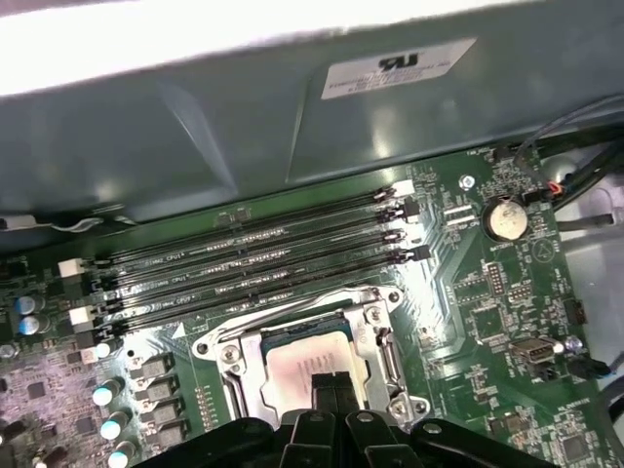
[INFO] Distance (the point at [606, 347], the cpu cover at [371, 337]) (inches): 6
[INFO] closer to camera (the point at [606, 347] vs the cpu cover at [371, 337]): cpu cover at [371, 337]
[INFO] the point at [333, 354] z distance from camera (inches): 7
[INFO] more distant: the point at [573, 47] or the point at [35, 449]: point at [35, 449]
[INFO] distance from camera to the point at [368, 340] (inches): 7
